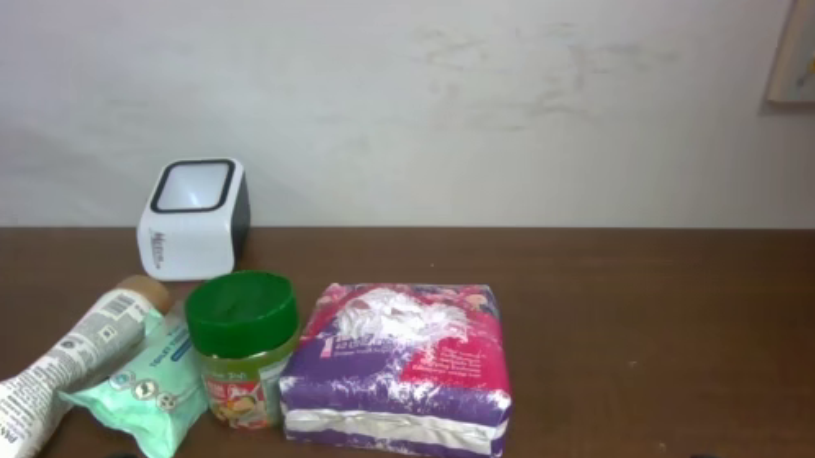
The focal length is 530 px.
object width the green lid ... 6 cm
the green lid distance to camera ... 31 cm
